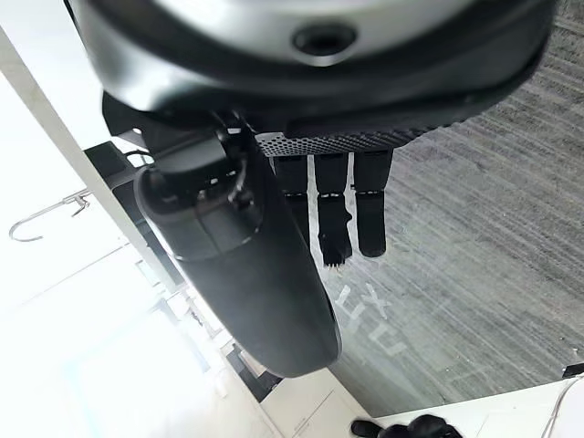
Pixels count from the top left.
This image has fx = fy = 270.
<question>Compute the depth of the spot at (523, 288) in camera coordinates. (Unit: cm)</question>
<answer>76 cm</answer>
<question>Report the depth value at the spot at (454, 337). (Unit: cm)</question>
<answer>111 cm</answer>
<question>Find the real distance, not the image one, between the spot at (507, 120) and the spot at (158, 26). (Unit: cm)</question>
<answer>73 cm</answer>
<question>From where this photo was taken, how far away is the spot at (507, 120)? (Unit: cm)</question>
<answer>57 cm</answer>
<question>Given the spot at (471, 267) and the spot at (158, 26), return the one closer to the camera.</question>
<answer>the spot at (158, 26)</answer>
<question>What distance is the spot at (306, 132) from the camera at? (Unit: cm)</question>
<answer>7 cm</answer>
<question>Judging from the image, how far is the spot at (471, 267) from the spot at (454, 337)? (Unit: cm)</question>
<answer>42 cm</answer>
<question>Estimate how far from the lens the spot at (166, 193) is. (Unit: cm)</question>
<answer>6 cm</answer>
